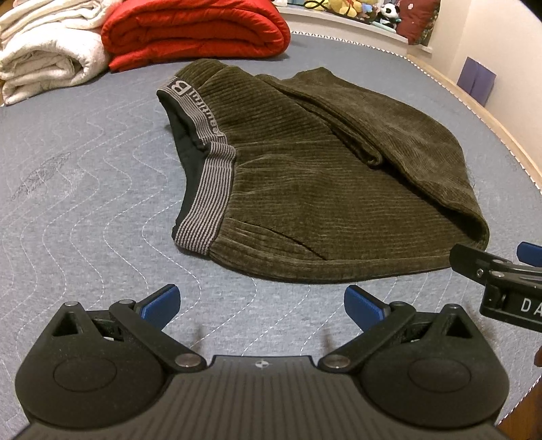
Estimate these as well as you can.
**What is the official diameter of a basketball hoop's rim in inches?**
The rim of a basketball hoop has an official inside diameter of 18 inches.

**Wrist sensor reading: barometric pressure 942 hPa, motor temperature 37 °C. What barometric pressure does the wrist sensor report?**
The wrist sensor reports a barometric pressure of 942 hPa.

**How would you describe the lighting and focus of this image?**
Bright, even lighting with sharp focus.

**Estimate depth: the spot at pixel (382, 147). (in centimeters)**
33.4 centimeters

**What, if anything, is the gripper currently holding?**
The gripper does not appear to be holding anything.

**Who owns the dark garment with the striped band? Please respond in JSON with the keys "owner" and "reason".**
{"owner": null, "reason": "The owner cannot be determined from the photo."}

